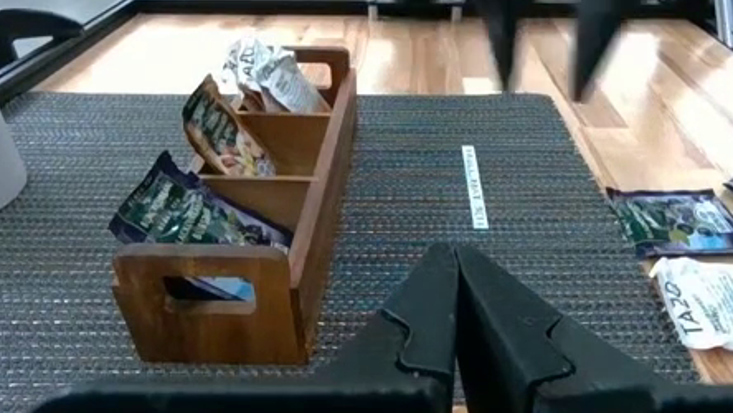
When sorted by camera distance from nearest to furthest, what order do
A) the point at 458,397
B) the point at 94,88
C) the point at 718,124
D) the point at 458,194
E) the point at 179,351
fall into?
the point at 458,397 → the point at 179,351 → the point at 458,194 → the point at 718,124 → the point at 94,88

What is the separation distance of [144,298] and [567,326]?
0.22 m

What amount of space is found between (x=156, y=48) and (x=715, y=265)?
58.3 centimetres

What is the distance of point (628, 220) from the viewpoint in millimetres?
334

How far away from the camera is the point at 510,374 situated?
0.07 metres

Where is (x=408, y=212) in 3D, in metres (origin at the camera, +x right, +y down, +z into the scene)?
(0.028, 0.004, 0.353)

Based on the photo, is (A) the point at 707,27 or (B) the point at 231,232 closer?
(B) the point at 231,232

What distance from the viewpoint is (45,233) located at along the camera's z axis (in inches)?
13.71

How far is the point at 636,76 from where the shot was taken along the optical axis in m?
0.52

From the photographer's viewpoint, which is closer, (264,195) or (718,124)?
(264,195)

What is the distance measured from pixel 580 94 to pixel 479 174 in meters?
0.10

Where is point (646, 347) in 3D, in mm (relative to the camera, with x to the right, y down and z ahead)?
(138, 70, 254)

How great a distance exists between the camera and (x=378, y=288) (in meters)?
0.30

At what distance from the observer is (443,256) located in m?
0.10

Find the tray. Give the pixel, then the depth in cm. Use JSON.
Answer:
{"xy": [238, 251], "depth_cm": 23.8}

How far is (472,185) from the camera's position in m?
0.37

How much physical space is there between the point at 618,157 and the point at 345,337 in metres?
0.26

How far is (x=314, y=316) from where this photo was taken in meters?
0.28
